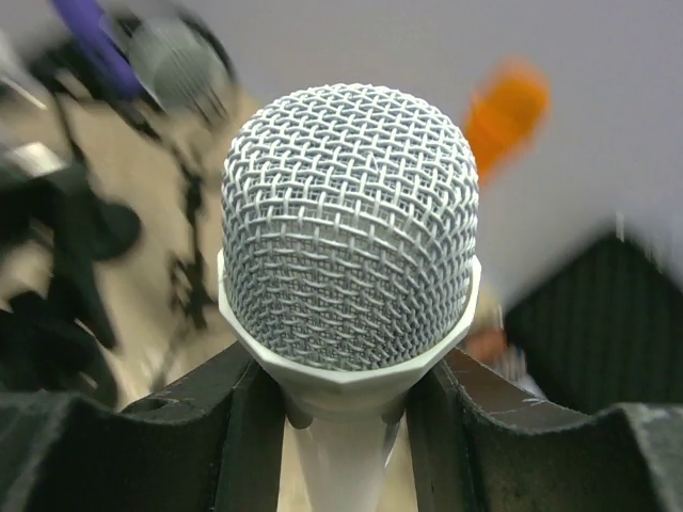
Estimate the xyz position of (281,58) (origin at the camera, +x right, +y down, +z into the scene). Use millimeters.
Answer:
(-108, -356, 838)

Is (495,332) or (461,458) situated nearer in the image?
(461,458)

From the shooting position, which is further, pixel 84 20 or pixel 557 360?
pixel 557 360

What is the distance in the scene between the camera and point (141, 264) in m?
0.635

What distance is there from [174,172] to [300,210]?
73.3cm

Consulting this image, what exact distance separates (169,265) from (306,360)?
2.019 feet

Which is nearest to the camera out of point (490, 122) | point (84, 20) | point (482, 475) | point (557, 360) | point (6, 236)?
point (482, 475)

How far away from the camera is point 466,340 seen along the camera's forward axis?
2.111 ft

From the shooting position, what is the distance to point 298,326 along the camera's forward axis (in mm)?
72

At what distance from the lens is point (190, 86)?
0.308 m

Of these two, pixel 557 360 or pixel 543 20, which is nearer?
pixel 543 20

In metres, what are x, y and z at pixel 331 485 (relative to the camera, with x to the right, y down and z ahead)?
(-0.003, 0.064, 0.127)

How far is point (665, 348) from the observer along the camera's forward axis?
539 mm

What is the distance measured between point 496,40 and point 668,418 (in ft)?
2.098

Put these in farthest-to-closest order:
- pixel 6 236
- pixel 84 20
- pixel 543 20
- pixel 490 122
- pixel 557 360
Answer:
pixel 557 360
pixel 543 20
pixel 84 20
pixel 490 122
pixel 6 236

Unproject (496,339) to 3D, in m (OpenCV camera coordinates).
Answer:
(0.217, 0.117, 0.641)

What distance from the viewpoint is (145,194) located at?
2.298 feet

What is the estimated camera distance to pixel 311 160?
0.065 metres

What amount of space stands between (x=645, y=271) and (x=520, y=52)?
0.307 meters

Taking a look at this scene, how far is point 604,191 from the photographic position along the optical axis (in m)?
0.583

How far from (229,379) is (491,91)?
28.7cm

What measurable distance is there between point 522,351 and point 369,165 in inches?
25.83

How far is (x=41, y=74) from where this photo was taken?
1.303 ft
